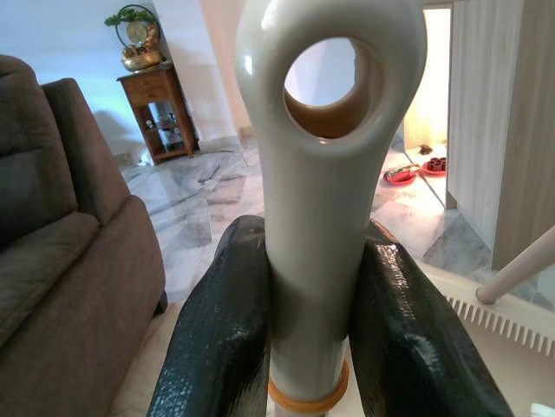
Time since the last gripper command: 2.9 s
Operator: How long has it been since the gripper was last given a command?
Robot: It has been 2.9 seconds since the last gripper command.
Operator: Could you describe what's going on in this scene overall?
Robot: Two dark, shiny gripper fingers are holding a pale, rounded handle with a hole through its top, inside a home. A brown sofa sits on the left, and a small wooden stand with a decorative ornament and greenery is against the far wall. The floor is glossy and marble-like, and some red items lie near a bright doorway on the right.
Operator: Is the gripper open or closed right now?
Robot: Closed around an object
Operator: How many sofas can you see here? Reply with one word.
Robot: One
Operator: What distance separates the broom handle at pixel column 325, row 174 from the camera, in cm? A rough figure will do. Leave out the unit.
Robot: 6
